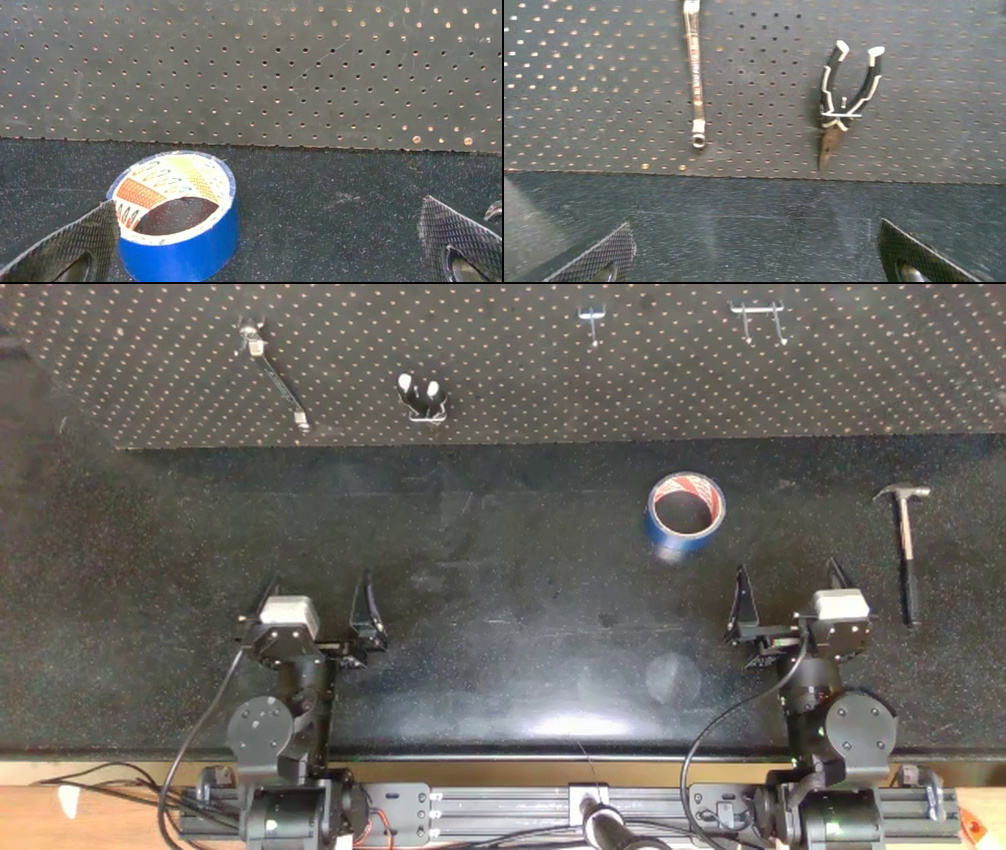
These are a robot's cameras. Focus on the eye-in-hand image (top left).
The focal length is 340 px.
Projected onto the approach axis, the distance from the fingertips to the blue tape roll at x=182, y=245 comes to 67 mm.
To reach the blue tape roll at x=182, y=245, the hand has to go left.
